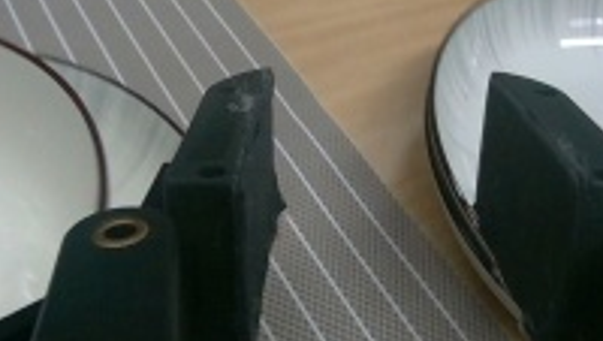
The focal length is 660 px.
**Question:** Measure how far the surface at 411,89 and the surface at 167,22 are from each other. In cm, please. Return JSON.
**Answer:** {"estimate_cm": 10.7}

**Question:** Where along the depth axis is the surface at 167,22, counting from the camera in cm? Return JSON.
**Answer:** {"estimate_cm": 27.6}

**Question:** camera to the surface at 411,89 distance pls
In cm, please. Return JSON.
**Answer:** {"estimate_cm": 26.6}

**Question:** Quick one: depth of the surface at 577,19 in cm? Return JSON.
**Answer:** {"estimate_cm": 26.2}

**Question:** For this image, determine the depth of the surface at 272,336. In cm, please. Return JSON.
**Answer:** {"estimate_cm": 19.8}

**Question:** i need the depth for the surface at 357,64
In cm, please. Return JSON.
**Answer:** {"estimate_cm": 27.2}

